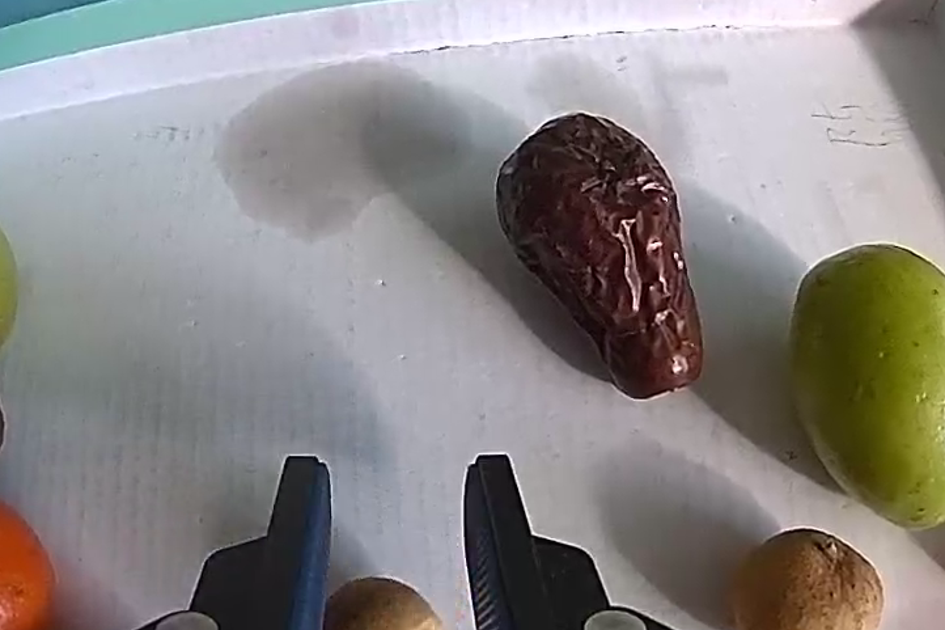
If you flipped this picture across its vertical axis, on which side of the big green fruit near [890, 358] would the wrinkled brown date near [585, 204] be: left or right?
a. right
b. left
a. right
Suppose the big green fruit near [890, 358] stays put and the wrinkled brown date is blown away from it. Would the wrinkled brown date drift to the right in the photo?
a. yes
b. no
b. no
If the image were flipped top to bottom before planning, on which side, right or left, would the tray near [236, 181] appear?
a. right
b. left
b. left
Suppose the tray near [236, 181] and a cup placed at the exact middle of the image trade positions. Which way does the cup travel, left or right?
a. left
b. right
a. left
